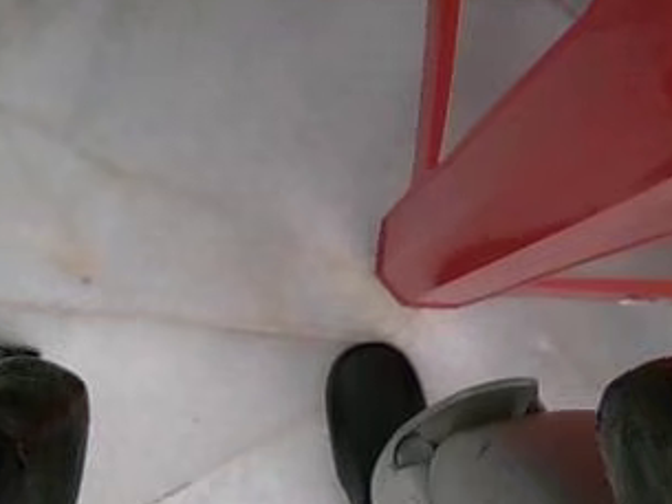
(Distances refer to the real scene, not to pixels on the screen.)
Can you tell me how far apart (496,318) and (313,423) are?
0.145m

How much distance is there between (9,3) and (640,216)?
481 millimetres

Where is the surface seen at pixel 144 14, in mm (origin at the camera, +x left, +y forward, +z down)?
(128, 614, -159)

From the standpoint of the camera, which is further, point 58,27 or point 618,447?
point 58,27

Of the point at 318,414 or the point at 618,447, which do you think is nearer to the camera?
the point at 618,447

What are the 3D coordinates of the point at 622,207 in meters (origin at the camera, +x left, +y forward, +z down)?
(-0.085, 0.269, -0.012)

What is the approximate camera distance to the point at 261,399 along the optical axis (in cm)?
60.7

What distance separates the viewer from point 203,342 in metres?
0.608

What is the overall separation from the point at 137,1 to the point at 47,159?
0.404 feet

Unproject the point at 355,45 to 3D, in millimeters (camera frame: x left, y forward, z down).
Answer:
(-14, 617, -137)

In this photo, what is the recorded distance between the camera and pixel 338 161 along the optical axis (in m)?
0.615

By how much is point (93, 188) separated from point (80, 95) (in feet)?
0.206

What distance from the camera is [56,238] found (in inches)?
23.84

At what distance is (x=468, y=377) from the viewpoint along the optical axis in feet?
2.012

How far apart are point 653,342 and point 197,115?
1.138 feet

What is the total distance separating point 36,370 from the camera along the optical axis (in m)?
0.091

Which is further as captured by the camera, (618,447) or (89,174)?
(89,174)

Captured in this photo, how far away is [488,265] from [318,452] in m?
0.256

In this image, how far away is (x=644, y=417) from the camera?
0.091 m

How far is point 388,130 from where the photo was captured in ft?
2.023

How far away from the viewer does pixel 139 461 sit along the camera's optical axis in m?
0.601
